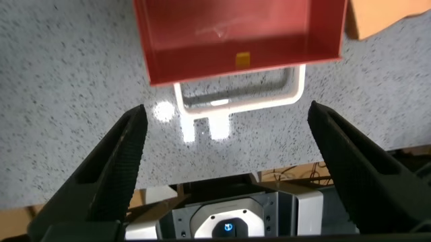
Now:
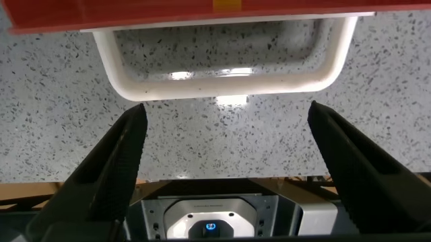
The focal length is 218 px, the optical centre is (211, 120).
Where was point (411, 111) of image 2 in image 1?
[349, 112]
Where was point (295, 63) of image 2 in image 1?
[277, 90]
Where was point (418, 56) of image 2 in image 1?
[343, 80]
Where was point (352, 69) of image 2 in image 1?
[310, 90]
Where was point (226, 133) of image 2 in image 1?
[240, 139]
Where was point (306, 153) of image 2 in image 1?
[293, 148]
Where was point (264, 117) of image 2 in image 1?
[263, 125]
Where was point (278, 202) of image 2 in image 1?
[278, 197]
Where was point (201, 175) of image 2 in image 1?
[224, 173]
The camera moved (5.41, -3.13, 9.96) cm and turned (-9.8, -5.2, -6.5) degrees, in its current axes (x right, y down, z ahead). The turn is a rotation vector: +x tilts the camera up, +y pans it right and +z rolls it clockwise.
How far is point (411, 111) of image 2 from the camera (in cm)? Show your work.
Same point in image 1: (349, 112)
Lens distortion: small
Corrected for the turn = (349, 112) rotated by (9.8, 5.2, 6.5) degrees = (383, 91)
Disparity in x = 383 - 411 = -28 px
Pixels from centre = 383 - 211 = 172 px
Depth = (focal length * move right - pixels from centre * move ahead) / disparity = (218 * 5.41 - 172 * 9.96) / (-28) = (1179.38 - 1713.12) / (-28) = -533.74 / (-28) = 19.1 cm
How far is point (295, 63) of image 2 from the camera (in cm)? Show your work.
Same point in image 1: (277, 90)
Lens distortion: small
Corrected for the turn = (277, 90) rotated by (9.8, 5.2, 6.5) degrees = (308, 59)
Disparity in x = 308 - 295 = 13 px
Pixels from centre = 308 - 211 = 97 px
Depth = (focal length * move right - pixels from centre * move ahead) / disparity = (218 * 5.41 - 97 * 9.96) / 13 = (1179.38 - 966.12) / 13 = 213.26 / 13 = 16.4 cm
